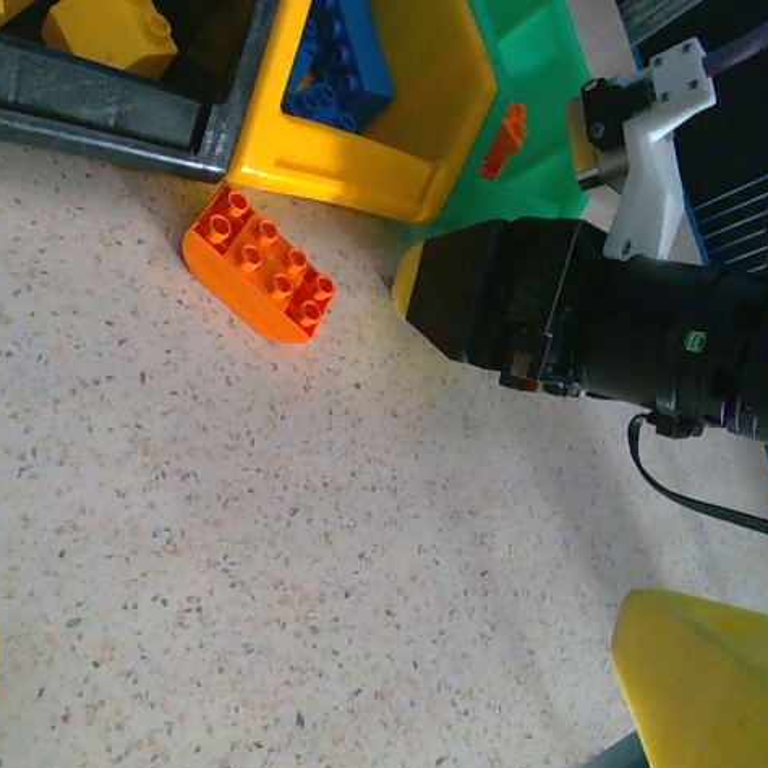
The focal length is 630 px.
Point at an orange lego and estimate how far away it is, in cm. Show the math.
Location: (237, 251)
Endpoints: (200, 218), (318, 326)
Span in the image = sqrt((318 - 200)^2 + (326 - 218)^2) = 160 px
True span ≈ 6.1 cm
Depth = focal length * true span / span in the image = 630 * 6.1 / 160 = 24.0 cm
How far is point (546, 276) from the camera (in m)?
0.229
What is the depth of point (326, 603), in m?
0.241
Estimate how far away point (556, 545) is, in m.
0.347
